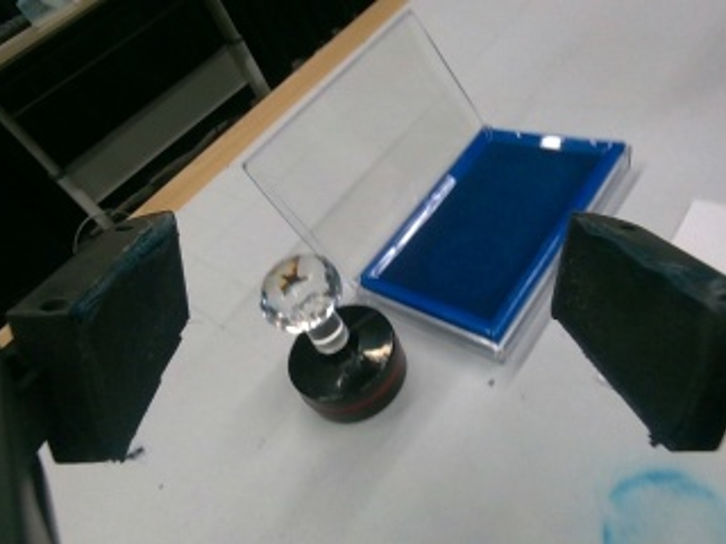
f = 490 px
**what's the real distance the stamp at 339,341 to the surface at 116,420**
0.140 m

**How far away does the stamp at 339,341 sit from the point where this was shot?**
0.212 m

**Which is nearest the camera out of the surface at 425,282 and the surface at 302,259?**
the surface at 302,259

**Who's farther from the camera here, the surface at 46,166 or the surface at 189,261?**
the surface at 46,166

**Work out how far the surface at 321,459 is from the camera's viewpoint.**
0.217 m

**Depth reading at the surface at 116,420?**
0.074 m

